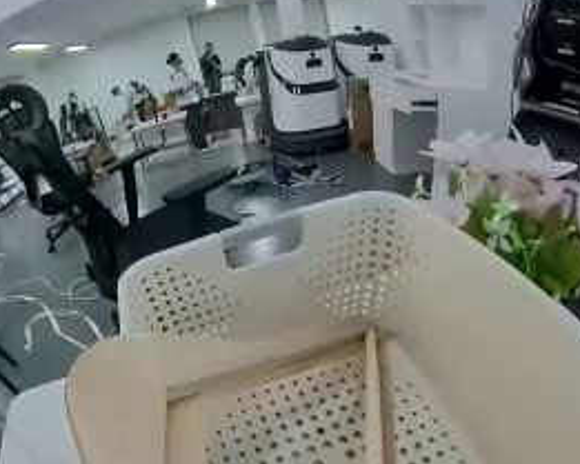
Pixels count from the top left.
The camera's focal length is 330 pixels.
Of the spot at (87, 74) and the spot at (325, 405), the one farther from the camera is the spot at (87, 74).
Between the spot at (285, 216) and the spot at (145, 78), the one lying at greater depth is the spot at (145, 78).
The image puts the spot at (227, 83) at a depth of 4.83 m.
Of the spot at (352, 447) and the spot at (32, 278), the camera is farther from the spot at (32, 278).
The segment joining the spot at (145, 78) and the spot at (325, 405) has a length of 5.37 m.
